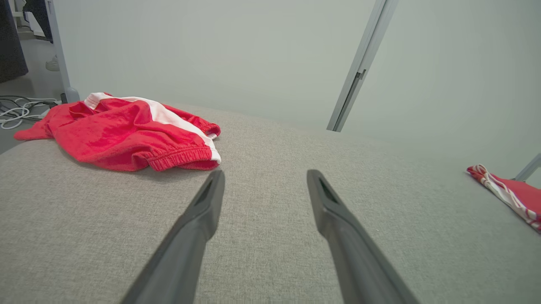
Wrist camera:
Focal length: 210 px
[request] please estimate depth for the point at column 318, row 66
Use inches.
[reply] 28.3
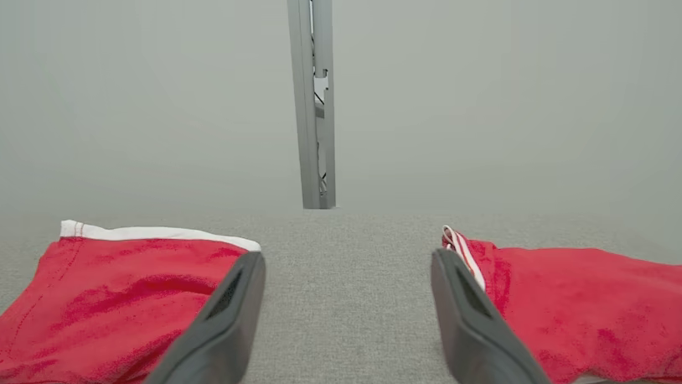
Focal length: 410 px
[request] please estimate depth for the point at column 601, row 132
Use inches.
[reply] 30.0
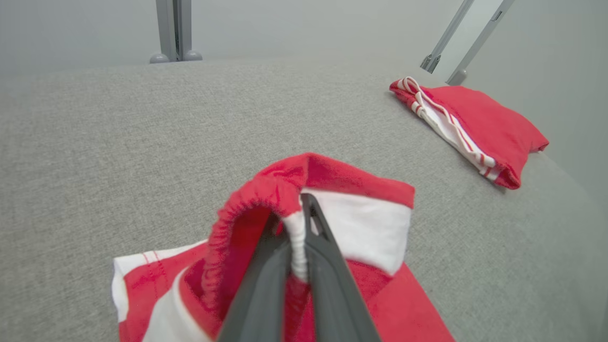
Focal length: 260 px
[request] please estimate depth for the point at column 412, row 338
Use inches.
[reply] 4.9
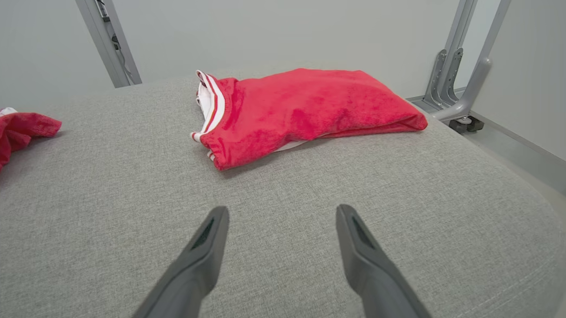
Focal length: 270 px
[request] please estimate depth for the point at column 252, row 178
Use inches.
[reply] 9.1
